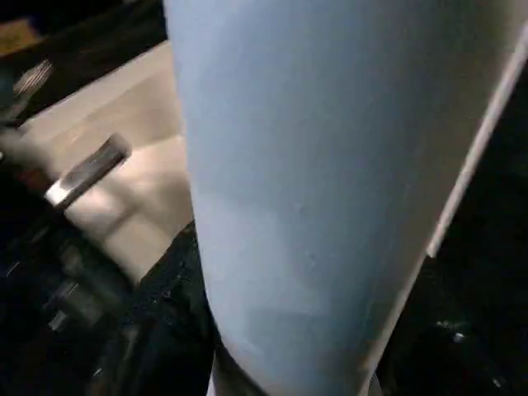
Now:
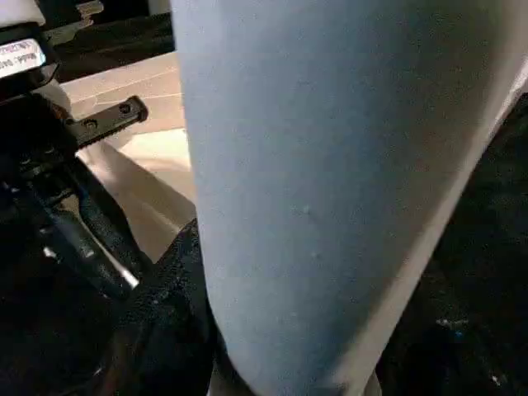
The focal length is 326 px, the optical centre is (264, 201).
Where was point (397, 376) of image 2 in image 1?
on the gripper
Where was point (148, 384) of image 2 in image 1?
on the gripper
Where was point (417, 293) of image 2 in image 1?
on the gripper
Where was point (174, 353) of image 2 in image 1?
on the gripper
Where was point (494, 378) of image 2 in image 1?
on the gripper
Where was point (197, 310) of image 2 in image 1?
on the gripper
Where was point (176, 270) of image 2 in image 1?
on the gripper
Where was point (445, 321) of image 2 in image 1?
on the gripper
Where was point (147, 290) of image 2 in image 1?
on the gripper
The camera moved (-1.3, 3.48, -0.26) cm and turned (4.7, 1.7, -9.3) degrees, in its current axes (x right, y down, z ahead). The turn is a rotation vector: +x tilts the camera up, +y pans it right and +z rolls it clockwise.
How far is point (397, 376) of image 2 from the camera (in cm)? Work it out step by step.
In image 1: it moves with the camera, so can't triangulate
Estimated depth ~ 7.0 cm
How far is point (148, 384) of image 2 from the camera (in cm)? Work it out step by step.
In image 1: it moves with the camera, so can't triangulate
Estimated depth ~ 5.5 cm
